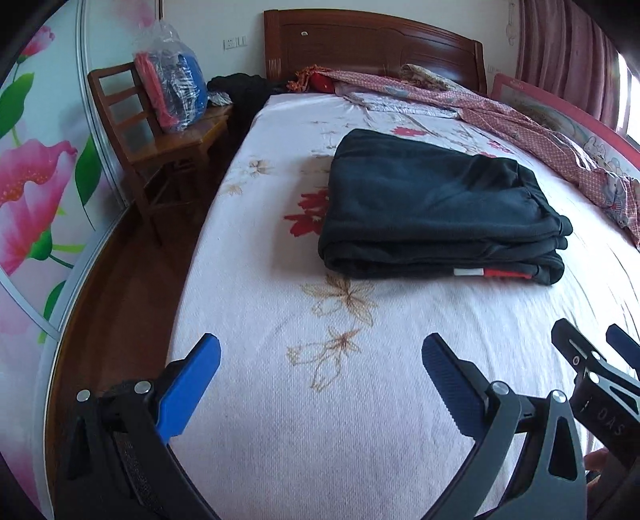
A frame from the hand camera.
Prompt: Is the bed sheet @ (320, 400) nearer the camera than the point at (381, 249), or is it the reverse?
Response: bed sheet @ (320, 400)

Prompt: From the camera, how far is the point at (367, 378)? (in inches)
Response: 5.9

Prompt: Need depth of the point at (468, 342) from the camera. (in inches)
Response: 6.5

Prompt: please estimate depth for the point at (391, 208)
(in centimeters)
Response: 20.3

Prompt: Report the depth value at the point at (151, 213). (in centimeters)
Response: 86.9

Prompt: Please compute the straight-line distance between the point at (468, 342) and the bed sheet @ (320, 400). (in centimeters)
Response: 12.3

